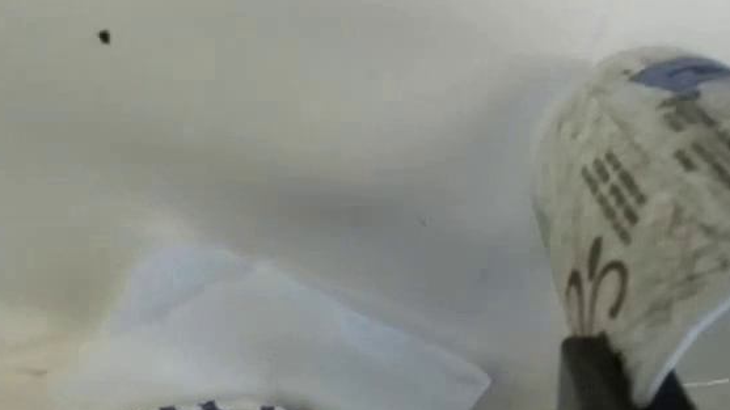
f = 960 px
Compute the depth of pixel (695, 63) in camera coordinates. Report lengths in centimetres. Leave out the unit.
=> 23.0
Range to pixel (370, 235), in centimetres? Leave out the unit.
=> 29.6
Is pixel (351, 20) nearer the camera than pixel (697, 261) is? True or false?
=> False
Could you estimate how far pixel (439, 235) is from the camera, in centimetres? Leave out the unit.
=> 29.8
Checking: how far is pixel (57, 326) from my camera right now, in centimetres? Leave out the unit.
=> 30.3
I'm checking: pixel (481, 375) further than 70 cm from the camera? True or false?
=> False
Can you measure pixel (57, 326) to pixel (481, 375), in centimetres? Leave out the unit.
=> 13.8
